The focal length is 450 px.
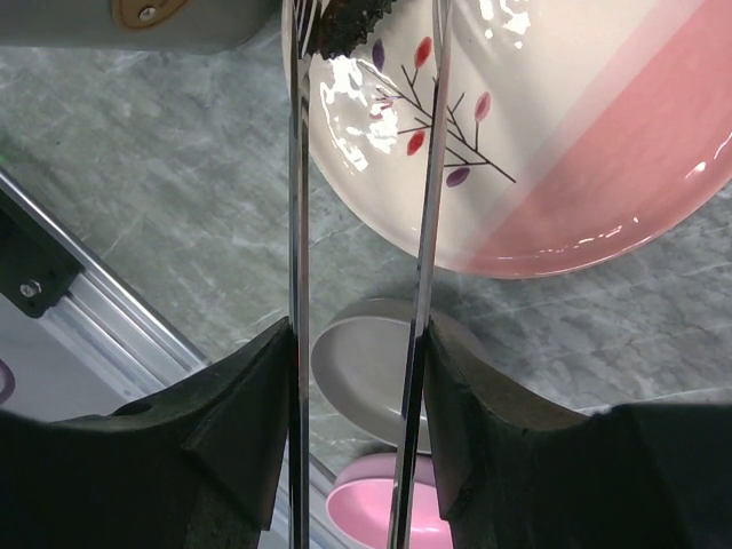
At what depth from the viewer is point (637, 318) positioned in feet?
0.777

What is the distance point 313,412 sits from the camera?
321 millimetres

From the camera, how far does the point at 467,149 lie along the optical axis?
0.214 meters

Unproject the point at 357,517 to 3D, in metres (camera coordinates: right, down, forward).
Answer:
(-0.013, 0.183, 0.334)

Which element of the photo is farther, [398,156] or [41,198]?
[41,198]

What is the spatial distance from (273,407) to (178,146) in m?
0.200

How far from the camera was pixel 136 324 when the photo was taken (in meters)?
0.325

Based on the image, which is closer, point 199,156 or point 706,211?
point 706,211

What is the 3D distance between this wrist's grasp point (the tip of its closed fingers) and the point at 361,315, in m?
0.102

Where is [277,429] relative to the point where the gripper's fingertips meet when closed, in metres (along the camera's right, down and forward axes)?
(-0.020, 0.023, -0.032)

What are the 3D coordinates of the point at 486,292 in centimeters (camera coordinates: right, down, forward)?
(6.2, 1.1, 25.1)

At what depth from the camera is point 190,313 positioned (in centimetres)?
31.0

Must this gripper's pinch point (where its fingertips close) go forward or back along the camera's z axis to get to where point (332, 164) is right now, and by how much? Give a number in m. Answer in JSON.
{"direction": "forward", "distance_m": 0.081}

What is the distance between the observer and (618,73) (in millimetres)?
187

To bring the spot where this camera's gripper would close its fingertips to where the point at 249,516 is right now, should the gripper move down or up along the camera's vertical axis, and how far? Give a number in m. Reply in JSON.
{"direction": "down", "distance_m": 0.033}

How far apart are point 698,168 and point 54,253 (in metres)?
0.378

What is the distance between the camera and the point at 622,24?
0.180 m

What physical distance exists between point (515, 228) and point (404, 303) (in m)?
0.074

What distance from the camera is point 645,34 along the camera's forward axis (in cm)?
18.0

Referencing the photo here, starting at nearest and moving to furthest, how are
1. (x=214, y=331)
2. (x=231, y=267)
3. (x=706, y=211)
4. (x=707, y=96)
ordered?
(x=707, y=96)
(x=706, y=211)
(x=231, y=267)
(x=214, y=331)

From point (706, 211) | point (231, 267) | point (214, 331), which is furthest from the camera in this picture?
point (214, 331)

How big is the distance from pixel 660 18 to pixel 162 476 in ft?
0.733

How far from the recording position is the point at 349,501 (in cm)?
32.7

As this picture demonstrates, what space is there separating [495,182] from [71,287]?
0.997 ft

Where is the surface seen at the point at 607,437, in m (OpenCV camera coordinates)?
(0.018, 0.013, 0.035)

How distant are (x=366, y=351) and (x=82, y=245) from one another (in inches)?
8.19

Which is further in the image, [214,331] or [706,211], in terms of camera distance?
[214,331]
